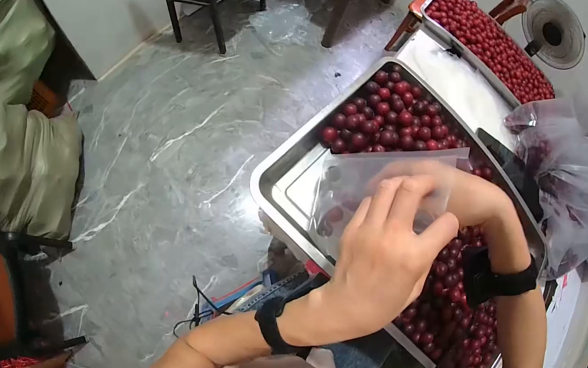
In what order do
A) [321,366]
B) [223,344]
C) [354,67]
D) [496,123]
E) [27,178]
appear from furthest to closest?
[354,67] → [27,178] → [496,123] → [321,366] → [223,344]

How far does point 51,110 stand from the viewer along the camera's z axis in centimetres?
115.4

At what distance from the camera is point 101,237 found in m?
1.076

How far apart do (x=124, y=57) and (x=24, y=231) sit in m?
1.217

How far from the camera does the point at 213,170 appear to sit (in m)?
1.284

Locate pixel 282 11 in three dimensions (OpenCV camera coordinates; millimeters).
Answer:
(-55, -1141, 1552)

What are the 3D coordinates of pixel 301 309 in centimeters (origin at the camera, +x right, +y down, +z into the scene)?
(0.8, 10.6, 21.5)

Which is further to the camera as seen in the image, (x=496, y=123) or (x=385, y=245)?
(x=496, y=123)

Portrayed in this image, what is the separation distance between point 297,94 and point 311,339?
142.6 centimetres

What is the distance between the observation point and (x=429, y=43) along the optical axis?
1.841ft

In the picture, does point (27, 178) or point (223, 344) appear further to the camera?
point (27, 178)

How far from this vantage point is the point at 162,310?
3.495 feet

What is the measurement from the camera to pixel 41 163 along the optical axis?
814 millimetres

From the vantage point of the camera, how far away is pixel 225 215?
1228 millimetres

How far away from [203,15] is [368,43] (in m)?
1.155

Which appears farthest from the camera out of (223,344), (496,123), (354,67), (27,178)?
(354,67)

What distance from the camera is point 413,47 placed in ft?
1.739

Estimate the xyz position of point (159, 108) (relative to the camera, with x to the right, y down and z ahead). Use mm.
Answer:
(-730, -419, 1328)

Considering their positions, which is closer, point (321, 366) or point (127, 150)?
point (321, 366)

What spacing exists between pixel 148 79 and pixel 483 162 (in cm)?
162.8

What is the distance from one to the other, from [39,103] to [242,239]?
4.824 ft

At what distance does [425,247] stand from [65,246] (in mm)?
1543

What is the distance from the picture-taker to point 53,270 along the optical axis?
0.958 m
